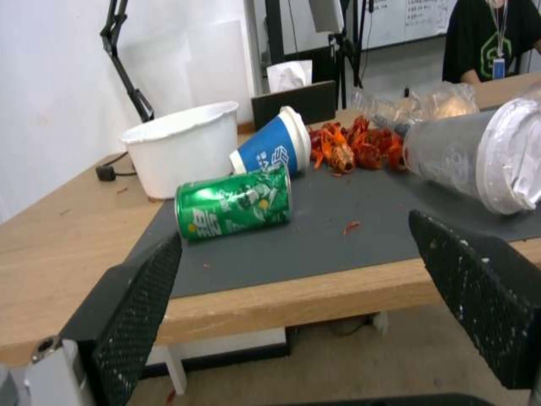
- camera distance: the can at 234,208 less than point 153,127? Answer in JSON.
- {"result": true}
- camera distance: point 242,198 less than point 327,347? Answer in JSON.
- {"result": true}
- camera distance: point 501,250 less than point 282,247? Answer in JSON.
- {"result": true}
- camera distance: point 467,185 less than point 377,43? Answer in JSON.
- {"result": true}
